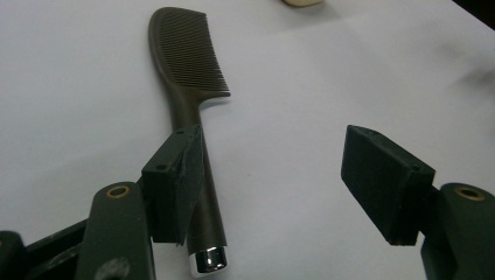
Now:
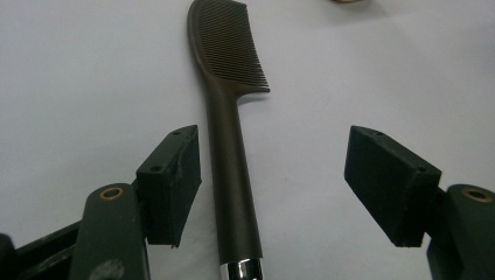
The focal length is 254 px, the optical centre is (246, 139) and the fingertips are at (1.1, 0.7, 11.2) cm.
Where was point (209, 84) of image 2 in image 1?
[172, 92]
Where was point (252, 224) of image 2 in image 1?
[216, 217]
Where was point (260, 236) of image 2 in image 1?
[225, 227]
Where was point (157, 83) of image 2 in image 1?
[121, 94]
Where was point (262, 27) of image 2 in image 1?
[221, 33]
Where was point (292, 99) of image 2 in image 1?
[252, 101]
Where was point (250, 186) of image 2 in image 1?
[213, 182]
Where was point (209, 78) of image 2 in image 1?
[171, 87]
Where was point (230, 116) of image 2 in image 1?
[193, 121]
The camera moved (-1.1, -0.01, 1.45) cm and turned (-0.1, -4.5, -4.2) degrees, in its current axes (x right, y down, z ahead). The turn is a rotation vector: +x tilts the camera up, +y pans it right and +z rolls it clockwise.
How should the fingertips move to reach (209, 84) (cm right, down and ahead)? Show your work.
In image 1: (172, 92)
Lens distortion: small, but there's too little parallax to triangulate reliably
Depth by eye: about 16.0 cm
Right of the camera = (x - centre x) * depth / focal length = (209 - 246) * 16.0 / 254 = -2.3 cm
Down from the camera = (y - centre y) * depth / focal length = (84 - 139) * 16.0 / 254 = -3.5 cm
Offset = (right, down, depth) - fingertips = (-2.3, -3.5, 16.0) - (1.1, 0.7, 11.2) = (-3.4, -4.2, 4.8) cm
Between the fingers? no
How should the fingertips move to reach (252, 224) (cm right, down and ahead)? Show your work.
In image 1: (216, 217)
Lens distortion: small
With the camera's turn undone = (216, 217) rotated by (0.1, 4.5, 4.2) degrees = (231, 214)
Parallax in x = 231 - 252 = -21 px
Pixels from centre = 231 - 246 = -15 px
Depth = (focal length * move right - pixels from centre * move ahead) / parallax = (254 * (-1.1) - (-15) * 1.45) / (-21) = (-279.4 - (-21.75)) / (-21) = -257.65 / (-21) = 12.3 cm
Right of the camera = (x - centre x) * depth / focal length = (252 - 246) * 12.3 / 254 = 0.3 cm
Down from the camera = (y - centre y) * depth / focal length = (224 - 139) * 12.3 / 254 = 4.1 cm
Offset = (right, down, depth) - fingertips = (0.3, 4.1, 12.3) - (1.1, 0.7, 11.2) = (-0.8, 3.4, 1.1) cm
Between the fingers? no
